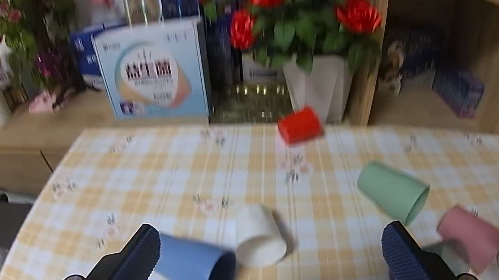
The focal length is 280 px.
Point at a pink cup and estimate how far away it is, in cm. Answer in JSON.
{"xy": [481, 240], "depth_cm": 27.2}
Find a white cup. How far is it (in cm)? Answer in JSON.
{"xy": [262, 247], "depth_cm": 32.7}
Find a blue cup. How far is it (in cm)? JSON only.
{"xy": [202, 269], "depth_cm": 26.0}
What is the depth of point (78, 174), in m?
0.46
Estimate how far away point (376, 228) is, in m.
0.38
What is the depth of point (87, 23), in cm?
75.6
